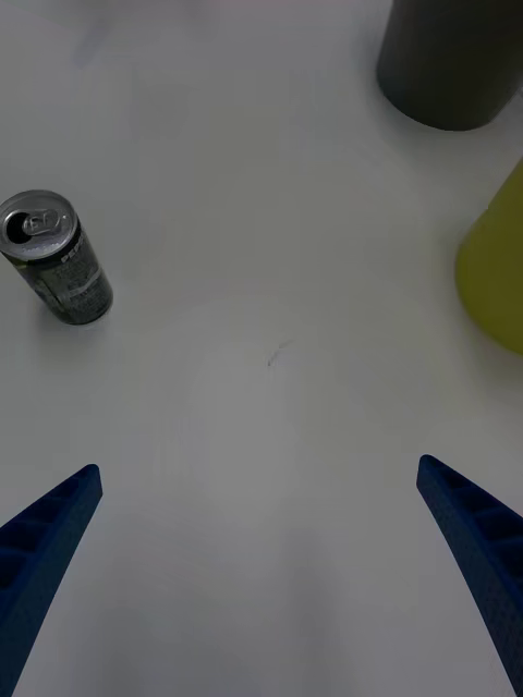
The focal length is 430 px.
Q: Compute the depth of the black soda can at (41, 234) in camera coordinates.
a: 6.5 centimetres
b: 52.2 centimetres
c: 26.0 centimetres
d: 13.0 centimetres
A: c
